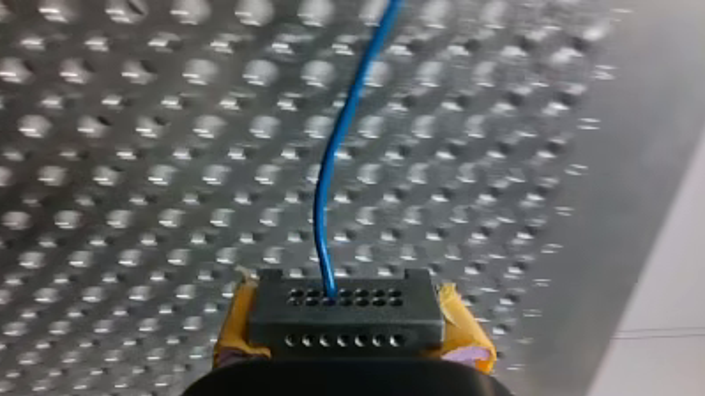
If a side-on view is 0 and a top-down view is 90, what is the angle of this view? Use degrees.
57°
